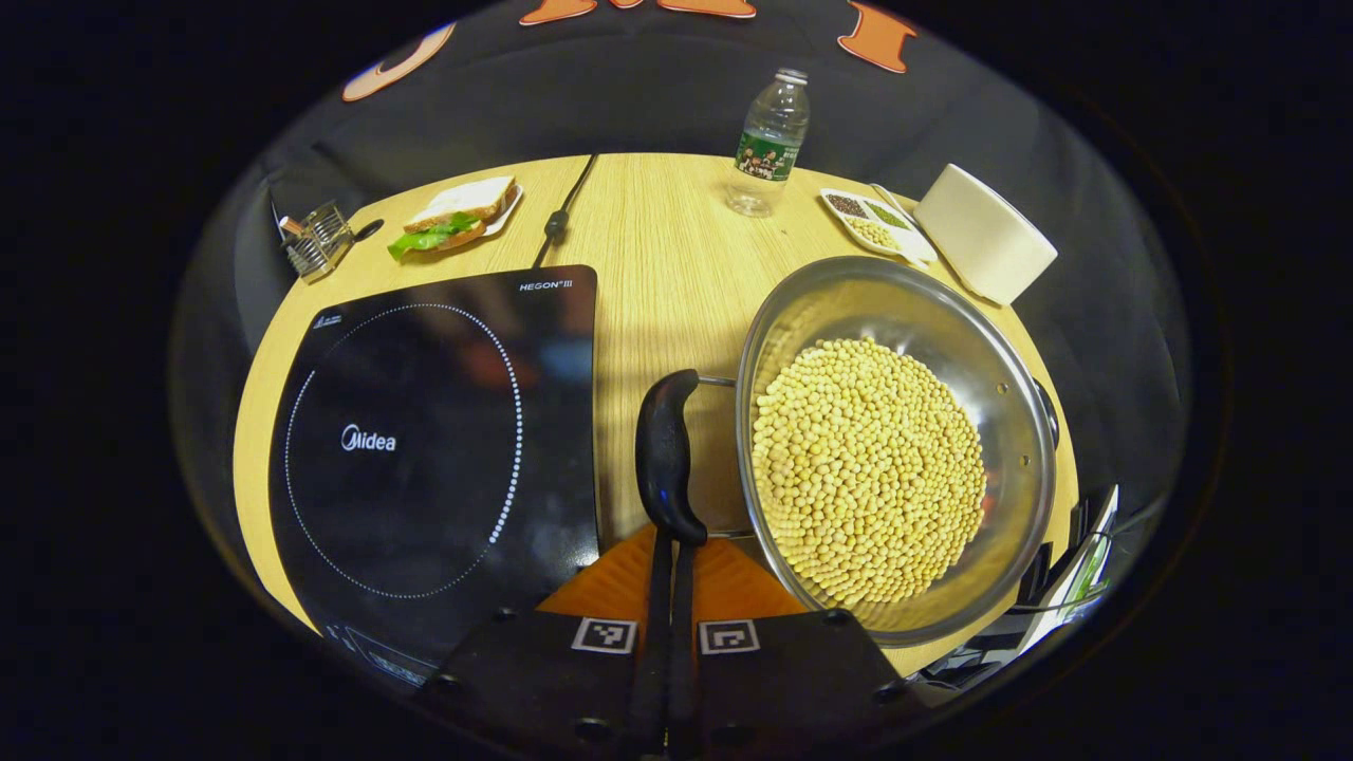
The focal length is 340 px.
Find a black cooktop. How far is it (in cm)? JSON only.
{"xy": [429, 474], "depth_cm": 11.7}
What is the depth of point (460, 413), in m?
0.13
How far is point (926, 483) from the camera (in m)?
0.17
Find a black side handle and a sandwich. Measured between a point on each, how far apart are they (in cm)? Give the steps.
Black side handle: at (660, 437), depth ≈ 12.2 cm
Sandwich: at (467, 207), depth ≈ 22.8 cm
Gap across the image ≈ 28.2 cm
Depth gap = 22.8 - 12.2 = 10.6 cm
Straight-line distance = √(gap across the image² + depth gap²) = √(28.2² + 10.6²) = 30.1 cm
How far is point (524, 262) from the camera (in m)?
0.25
